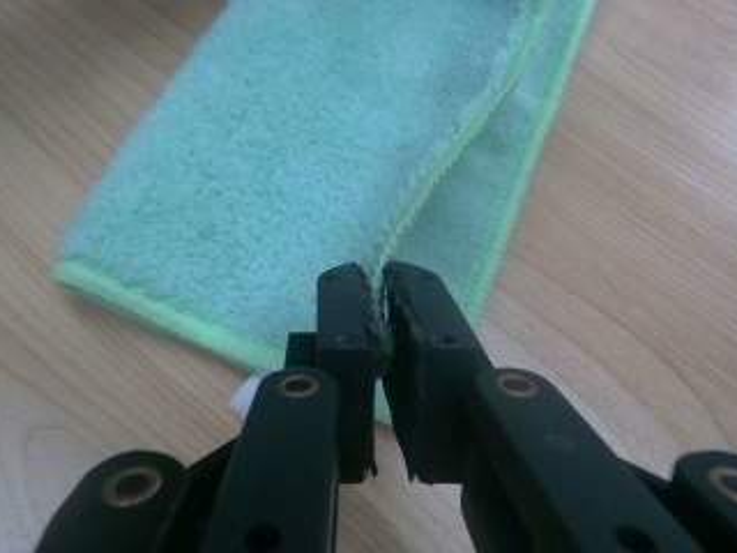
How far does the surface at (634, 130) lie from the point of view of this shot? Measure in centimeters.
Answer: Its depth is about 18cm.
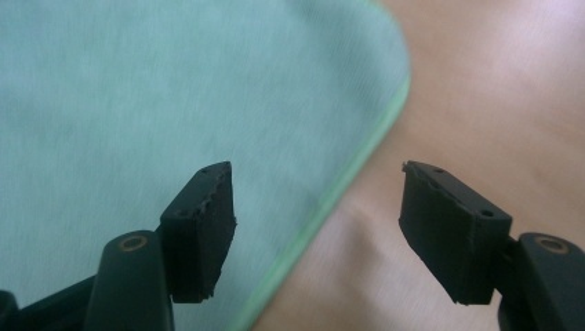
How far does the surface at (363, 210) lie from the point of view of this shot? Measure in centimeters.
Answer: Its depth is about 13cm.
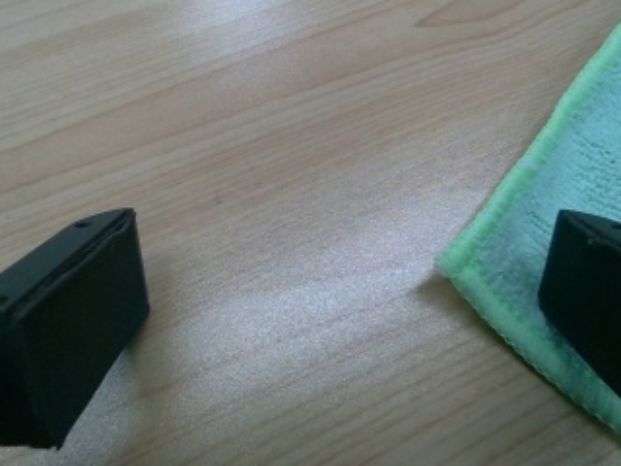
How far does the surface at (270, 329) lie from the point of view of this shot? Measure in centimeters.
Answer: Its depth is about 9cm.
